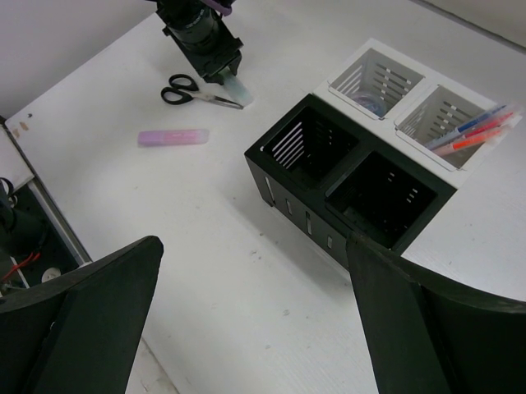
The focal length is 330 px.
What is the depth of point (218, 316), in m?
0.416
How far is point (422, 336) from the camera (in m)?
0.078
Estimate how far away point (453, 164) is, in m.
0.341
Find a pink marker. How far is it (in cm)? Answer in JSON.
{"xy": [170, 137], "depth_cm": 52.6}
